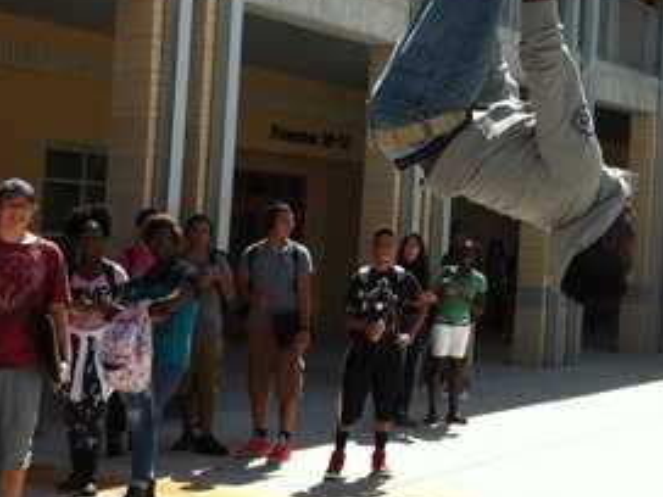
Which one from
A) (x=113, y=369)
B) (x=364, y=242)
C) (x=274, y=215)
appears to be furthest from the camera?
(x=364, y=242)

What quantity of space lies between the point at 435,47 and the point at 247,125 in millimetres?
14029

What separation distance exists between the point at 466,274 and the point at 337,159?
961 cm

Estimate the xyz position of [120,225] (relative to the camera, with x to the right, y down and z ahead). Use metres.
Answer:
(-1.70, -0.19, 11.45)

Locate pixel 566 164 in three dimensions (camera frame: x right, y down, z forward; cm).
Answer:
(79, -28, 461)

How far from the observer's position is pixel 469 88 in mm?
4694

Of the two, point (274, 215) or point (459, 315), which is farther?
point (459, 315)

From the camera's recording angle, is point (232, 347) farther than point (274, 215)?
Yes

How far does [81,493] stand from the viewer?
27.2 ft

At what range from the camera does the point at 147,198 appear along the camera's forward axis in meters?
11.4

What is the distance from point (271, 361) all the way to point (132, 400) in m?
2.25

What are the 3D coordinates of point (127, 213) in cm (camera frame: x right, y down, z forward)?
(-164, -29, 1141)

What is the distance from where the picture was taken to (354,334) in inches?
359

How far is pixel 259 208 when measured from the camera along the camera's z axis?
2011 centimetres

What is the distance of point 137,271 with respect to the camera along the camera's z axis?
9726 mm

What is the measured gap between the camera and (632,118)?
19.5 m

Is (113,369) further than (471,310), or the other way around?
(471,310)

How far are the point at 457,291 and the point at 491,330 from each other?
12382mm

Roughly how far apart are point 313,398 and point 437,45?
349 inches

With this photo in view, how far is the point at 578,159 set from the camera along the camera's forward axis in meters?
4.58

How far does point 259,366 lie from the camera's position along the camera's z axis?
9946 mm

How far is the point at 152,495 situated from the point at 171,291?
1.18m

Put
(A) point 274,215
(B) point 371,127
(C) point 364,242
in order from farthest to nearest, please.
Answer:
(C) point 364,242
(A) point 274,215
(B) point 371,127
